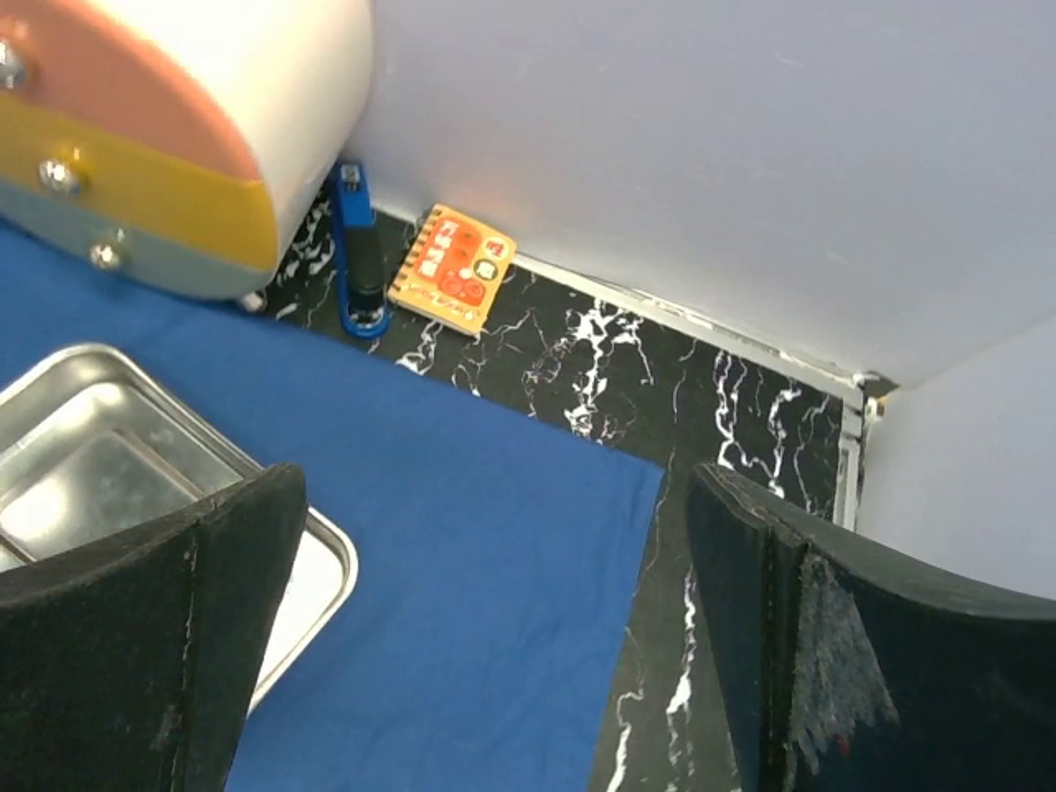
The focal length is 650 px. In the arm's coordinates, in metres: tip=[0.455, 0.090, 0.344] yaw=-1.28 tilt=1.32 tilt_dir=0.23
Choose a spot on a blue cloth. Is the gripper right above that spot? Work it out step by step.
Blue cloth: at (459, 675)
Where the gripper would land: (395, 624)
Gap right in the image ≈ 0.045 m
Gap up in the image ≈ -0.032 m
Image right, in the arm's axes = (cos(yaw), sin(yaw)) = (cos(-1.28), sin(-1.28)) = (0.287, -0.958)
Image up, in the arm's axes = (-sin(yaw), cos(yaw)) = (0.958, 0.287)
Move = gap right × image right + gap up × image up = 0.045 × (0.287, -0.958) + (-0.032) × (0.958, 0.287) = (-0.018, -0.052) m
Goal = tip + move = (0.455, 0.090) + (-0.018, -0.052) = (0.437, 0.038) m
Length of the move = √((-0.018)² + (-0.052)²) = 0.055 m
Lined up (within 0.02 m)? 0.055 ≥ 0.02, so no
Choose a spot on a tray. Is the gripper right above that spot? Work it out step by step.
Tray: at (101, 444)
Where the gripper would land: (395, 624)
Gap right in the image ≈ -0.202 m
Gap up in the image ≈ 0.110 m
Image right, in the arm's axes = (cos(yaw), sin(yaw)) = (cos(-1.28), sin(-1.28)) = (0.287, -0.958)
Image up, in the arm's axes = (-sin(yaw), cos(yaw)) = (0.958, 0.287)
Move = gap right × image right + gap up × image up = -0.202 × (0.287, -0.958) + 0.110 × (0.958, 0.287) = (0.047, 0.225) m
Goal = tip + move = (0.455, 0.090) + (0.047, 0.225) = (0.502, 0.315) m
Length of the move = √(0.047² + 0.225²) = 0.230 m
Lined up (within 0.02 m)? 0.230 ≥ 0.02, so no
